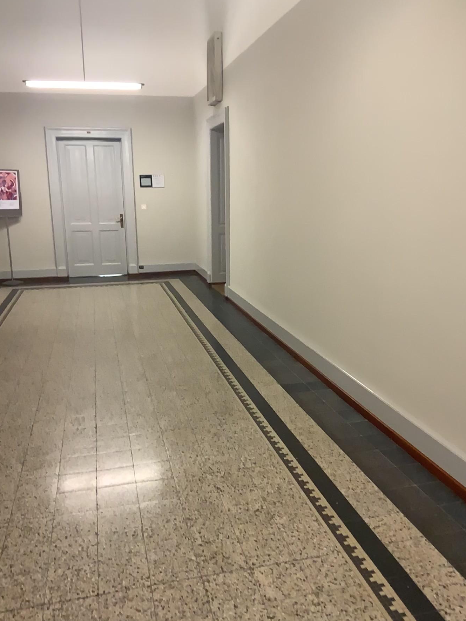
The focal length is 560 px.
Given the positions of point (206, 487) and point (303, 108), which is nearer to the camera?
point (206, 487)

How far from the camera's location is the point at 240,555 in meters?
2.35

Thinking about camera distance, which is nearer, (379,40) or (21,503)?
(21,503)

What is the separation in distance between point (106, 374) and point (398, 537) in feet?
9.23

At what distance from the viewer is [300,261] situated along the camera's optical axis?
4874mm

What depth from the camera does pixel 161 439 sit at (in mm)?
3421

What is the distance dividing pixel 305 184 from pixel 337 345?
1386 millimetres

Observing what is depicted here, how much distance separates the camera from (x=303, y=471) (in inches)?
119

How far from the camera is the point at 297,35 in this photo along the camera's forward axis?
183 inches

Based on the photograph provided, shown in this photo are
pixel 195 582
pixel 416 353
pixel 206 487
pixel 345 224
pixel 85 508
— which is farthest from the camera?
pixel 345 224

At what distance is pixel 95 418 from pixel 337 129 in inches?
104

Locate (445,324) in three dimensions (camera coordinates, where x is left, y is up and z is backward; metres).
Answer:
(-1.10, -0.07, -2.90)

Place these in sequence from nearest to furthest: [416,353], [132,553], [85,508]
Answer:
[132,553]
[85,508]
[416,353]

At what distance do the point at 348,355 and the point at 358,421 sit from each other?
1.93ft

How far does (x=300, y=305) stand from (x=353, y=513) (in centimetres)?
254

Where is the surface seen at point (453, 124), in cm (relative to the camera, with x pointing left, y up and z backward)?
(-107, 90, -271)

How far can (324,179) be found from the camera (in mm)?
4286

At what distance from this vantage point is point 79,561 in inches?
91.3

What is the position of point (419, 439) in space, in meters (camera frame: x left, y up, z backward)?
(-1.05, -0.73, -3.14)

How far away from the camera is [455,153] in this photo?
2.70 metres

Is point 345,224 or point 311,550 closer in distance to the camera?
point 311,550

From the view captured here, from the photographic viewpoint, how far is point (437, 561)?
2277 millimetres

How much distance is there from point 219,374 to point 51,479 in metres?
1.85
